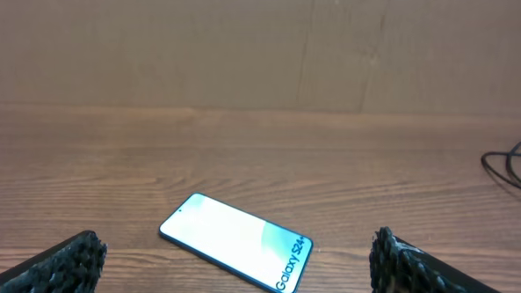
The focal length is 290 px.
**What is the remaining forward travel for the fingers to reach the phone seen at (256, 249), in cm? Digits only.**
14.2

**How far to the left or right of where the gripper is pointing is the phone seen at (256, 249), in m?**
right by 0.016

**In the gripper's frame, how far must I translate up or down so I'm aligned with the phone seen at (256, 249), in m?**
down by 0.149

